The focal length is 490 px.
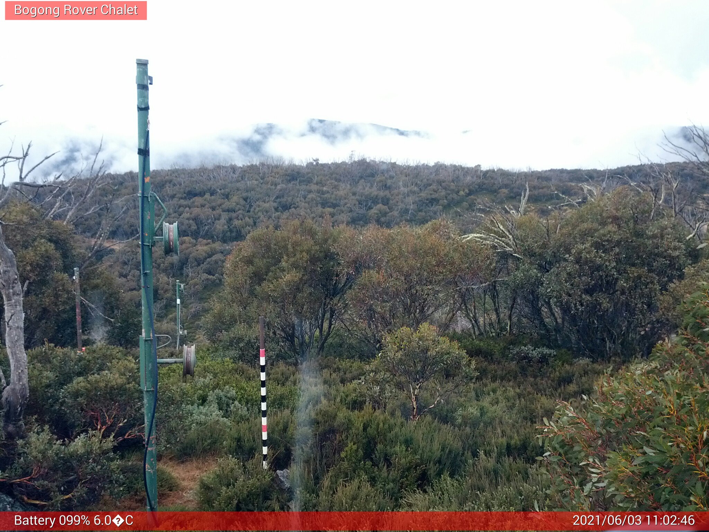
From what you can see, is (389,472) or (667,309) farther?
(667,309)

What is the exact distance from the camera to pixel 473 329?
16703 mm

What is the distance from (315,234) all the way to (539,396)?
7913 millimetres

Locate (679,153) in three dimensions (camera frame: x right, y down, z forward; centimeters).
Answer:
(995, -344, 1491)

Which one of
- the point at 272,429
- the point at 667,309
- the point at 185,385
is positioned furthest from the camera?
the point at 667,309

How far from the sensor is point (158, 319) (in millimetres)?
24547

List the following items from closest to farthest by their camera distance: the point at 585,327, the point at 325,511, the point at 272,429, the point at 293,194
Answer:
the point at 325,511
the point at 272,429
the point at 585,327
the point at 293,194

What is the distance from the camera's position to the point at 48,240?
14.3 metres

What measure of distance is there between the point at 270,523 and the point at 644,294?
37.1ft

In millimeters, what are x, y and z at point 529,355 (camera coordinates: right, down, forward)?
(4845, 2473, 13500)

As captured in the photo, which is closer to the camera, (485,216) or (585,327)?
(585,327)

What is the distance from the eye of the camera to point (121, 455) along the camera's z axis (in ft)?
21.3

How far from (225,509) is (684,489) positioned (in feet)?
13.8

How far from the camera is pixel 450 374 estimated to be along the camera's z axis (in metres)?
9.95

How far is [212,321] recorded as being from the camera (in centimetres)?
1523

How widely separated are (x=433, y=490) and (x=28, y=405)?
514cm

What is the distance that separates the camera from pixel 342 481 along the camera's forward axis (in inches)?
222

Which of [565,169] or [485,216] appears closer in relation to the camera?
[485,216]

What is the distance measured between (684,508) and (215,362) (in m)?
10.6

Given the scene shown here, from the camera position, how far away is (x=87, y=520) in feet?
15.4

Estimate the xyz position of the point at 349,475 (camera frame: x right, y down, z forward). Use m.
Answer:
(-0.06, 2.54, 5.89)

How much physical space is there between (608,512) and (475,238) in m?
12.6

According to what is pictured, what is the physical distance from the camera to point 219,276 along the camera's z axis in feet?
90.1
